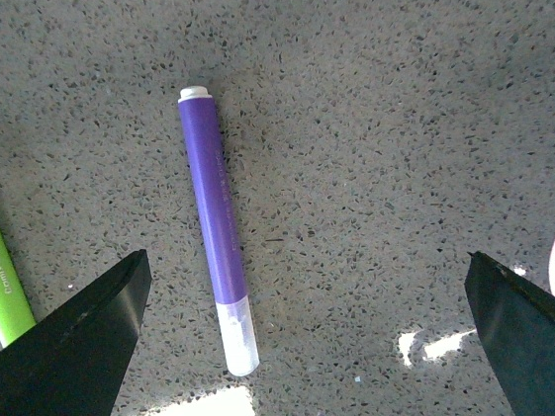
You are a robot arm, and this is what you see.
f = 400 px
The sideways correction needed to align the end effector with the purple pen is 33 mm left.
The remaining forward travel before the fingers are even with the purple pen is 63 mm.
